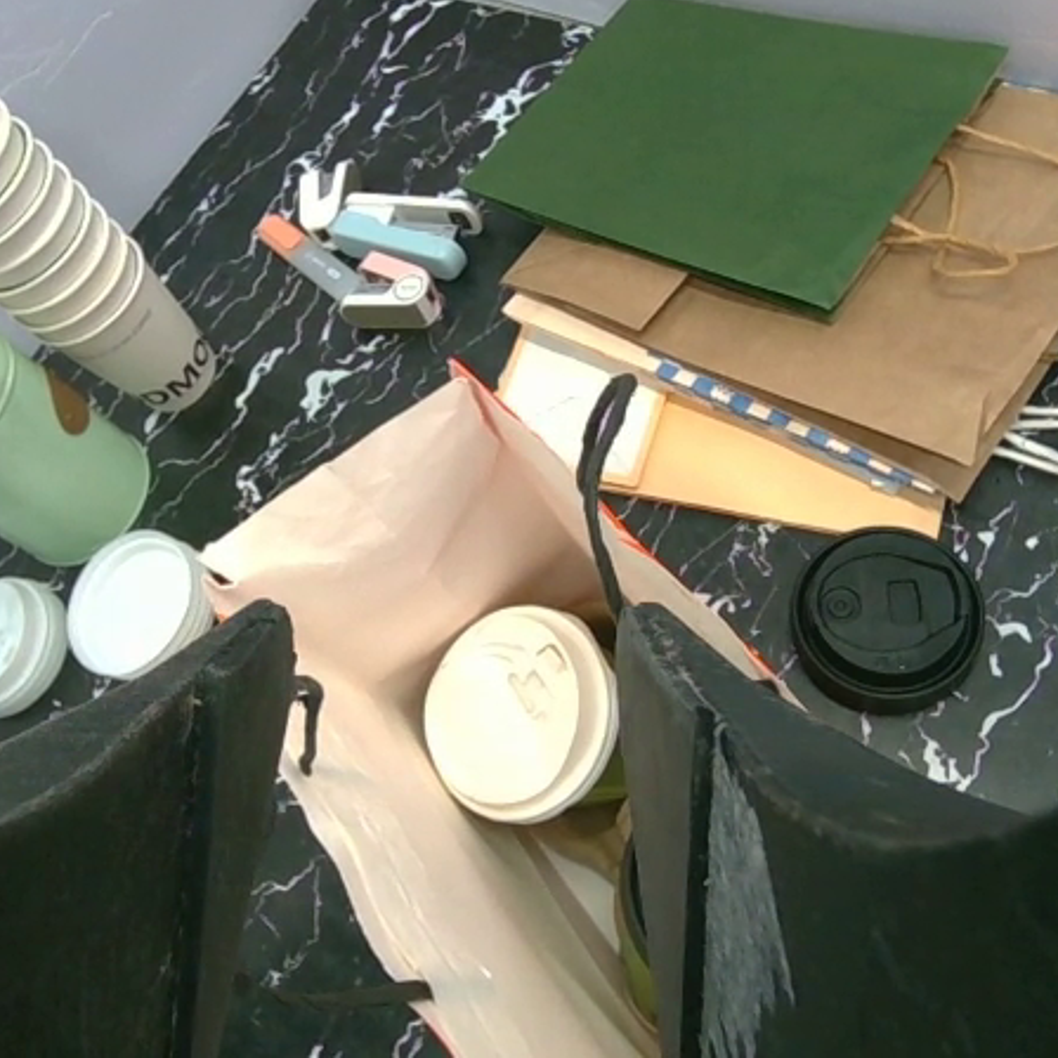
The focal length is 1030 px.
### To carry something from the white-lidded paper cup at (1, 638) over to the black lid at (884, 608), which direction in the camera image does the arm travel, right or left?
right

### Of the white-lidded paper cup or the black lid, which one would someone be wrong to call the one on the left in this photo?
the black lid

